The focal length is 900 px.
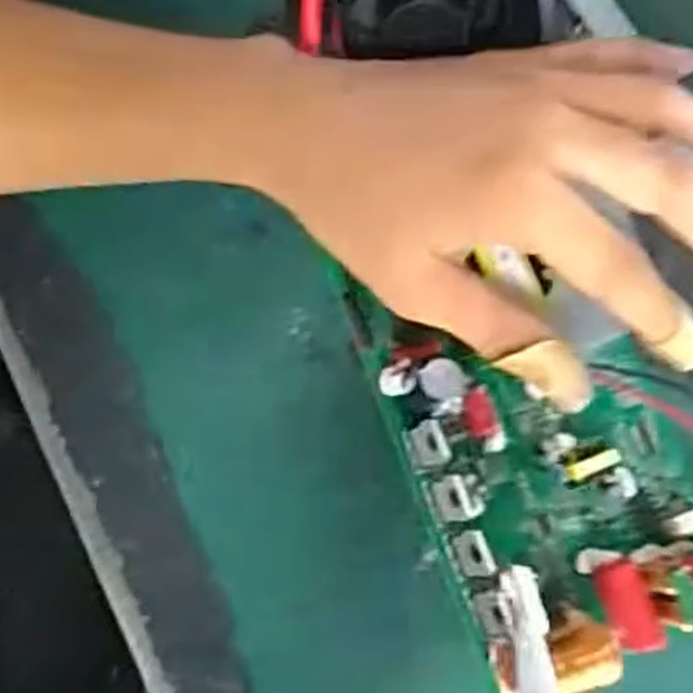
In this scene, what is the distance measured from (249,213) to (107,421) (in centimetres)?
9.8

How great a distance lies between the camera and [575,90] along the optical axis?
28.3 centimetres

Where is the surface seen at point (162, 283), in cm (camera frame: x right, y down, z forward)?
(-7.4, -2.6, 35.2)

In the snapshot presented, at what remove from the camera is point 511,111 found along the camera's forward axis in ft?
0.902

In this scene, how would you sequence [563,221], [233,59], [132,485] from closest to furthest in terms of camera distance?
[563,221]
[233,59]
[132,485]

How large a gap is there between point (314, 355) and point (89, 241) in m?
0.105

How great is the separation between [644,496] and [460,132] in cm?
15.2

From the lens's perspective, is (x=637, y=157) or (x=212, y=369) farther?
(x=212, y=369)

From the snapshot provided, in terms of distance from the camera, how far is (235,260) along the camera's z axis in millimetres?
350

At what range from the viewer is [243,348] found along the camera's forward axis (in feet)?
1.137

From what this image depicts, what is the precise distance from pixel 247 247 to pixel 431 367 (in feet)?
0.315

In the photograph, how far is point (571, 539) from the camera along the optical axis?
1.090ft

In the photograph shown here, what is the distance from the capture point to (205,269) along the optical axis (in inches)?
13.81

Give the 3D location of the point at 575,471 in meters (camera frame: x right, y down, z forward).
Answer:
(0.078, 0.042, 0.322)

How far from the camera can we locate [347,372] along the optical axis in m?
0.343

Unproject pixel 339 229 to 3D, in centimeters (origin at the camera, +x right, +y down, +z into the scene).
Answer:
(-0.3, -3.8, 28.5)

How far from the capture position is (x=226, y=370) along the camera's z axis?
13.69 inches

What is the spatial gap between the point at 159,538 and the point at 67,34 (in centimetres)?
18.4

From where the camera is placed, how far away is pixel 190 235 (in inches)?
13.94

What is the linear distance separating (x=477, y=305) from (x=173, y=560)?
0.473ft

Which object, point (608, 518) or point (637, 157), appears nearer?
point (637, 157)

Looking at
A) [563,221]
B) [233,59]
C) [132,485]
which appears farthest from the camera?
[132,485]

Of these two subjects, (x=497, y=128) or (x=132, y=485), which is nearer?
(x=497, y=128)
